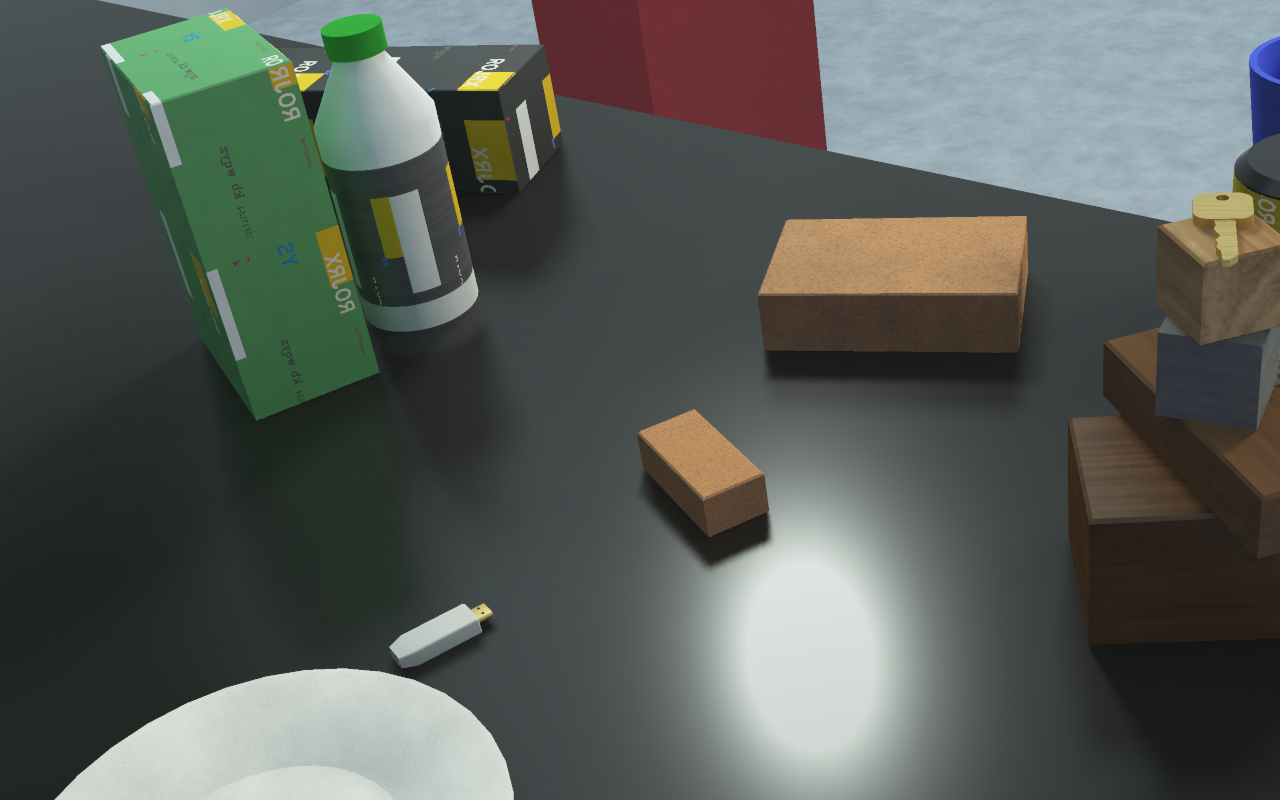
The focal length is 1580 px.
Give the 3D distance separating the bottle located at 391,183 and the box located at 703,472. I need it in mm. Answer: Around 241 millimetres, point to point.
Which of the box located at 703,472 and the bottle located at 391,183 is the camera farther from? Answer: The bottle.
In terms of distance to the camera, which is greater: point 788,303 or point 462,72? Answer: Point 462,72 is deeper.
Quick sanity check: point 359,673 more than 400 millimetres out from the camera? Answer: Yes
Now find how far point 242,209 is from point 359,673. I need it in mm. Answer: I get 247 millimetres.
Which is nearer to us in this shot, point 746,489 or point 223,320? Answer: Closer: point 746,489
